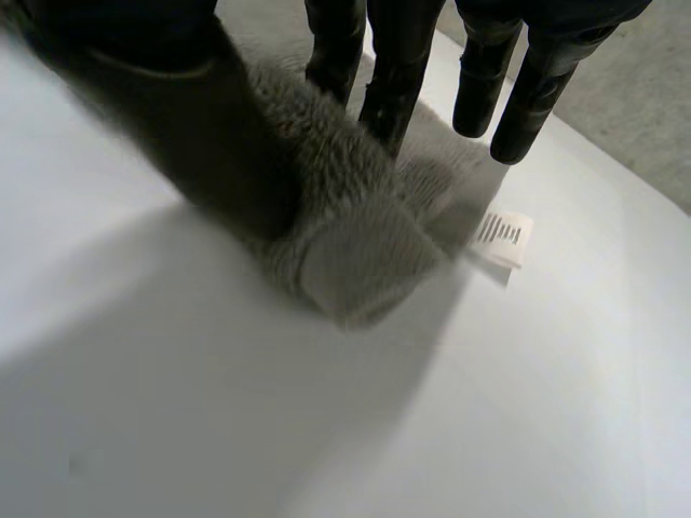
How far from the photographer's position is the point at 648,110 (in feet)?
1.704

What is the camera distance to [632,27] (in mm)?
495

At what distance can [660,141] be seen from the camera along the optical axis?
526 mm

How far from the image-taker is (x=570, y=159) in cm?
46.2

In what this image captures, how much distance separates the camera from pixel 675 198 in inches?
21.36

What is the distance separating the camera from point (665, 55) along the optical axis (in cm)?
49.2

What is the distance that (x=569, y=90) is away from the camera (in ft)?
1.804

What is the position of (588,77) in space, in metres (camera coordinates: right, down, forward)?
(0.314, -0.227, 0.535)

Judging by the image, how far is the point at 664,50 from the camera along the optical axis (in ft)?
1.609

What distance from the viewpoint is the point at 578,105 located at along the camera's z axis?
553 mm
